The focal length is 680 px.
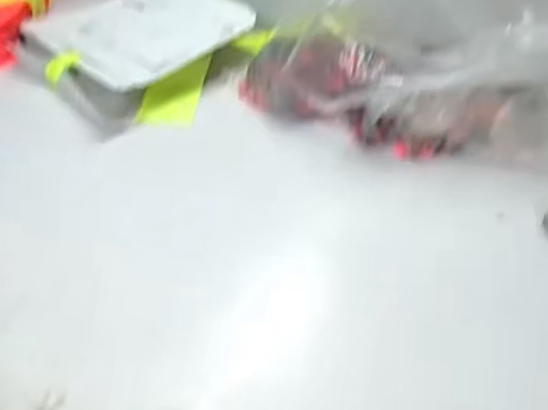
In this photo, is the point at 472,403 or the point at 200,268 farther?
the point at 200,268

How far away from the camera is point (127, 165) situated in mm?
901

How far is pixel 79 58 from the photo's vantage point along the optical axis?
105.6 centimetres

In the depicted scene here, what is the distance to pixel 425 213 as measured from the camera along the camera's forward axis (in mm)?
833

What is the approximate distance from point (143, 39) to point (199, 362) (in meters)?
0.623

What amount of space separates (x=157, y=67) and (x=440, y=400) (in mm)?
656

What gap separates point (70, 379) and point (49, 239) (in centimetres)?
20.9

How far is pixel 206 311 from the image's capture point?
70.8 cm

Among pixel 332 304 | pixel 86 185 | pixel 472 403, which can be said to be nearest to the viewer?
pixel 472 403

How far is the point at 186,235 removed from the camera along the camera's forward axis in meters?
0.798

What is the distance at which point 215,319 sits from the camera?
2.296ft

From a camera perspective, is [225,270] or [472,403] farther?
[225,270]

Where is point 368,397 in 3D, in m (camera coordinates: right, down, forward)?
(0.084, 0.173, 0.625)

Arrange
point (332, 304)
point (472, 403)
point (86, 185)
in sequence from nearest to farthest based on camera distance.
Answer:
point (472, 403), point (332, 304), point (86, 185)

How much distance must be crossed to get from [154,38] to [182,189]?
0.348 m

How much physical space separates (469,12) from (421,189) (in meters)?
0.223

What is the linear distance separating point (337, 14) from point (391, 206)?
0.251 m

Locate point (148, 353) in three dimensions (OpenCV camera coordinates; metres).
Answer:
(-0.124, 0.145, 0.664)

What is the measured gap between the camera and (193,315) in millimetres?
702

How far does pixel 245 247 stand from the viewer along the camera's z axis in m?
0.788

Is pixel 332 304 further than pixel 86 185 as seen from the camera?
No

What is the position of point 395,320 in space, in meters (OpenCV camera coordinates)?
(0.122, 0.118, 0.706)

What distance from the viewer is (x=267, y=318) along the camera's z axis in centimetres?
70.3
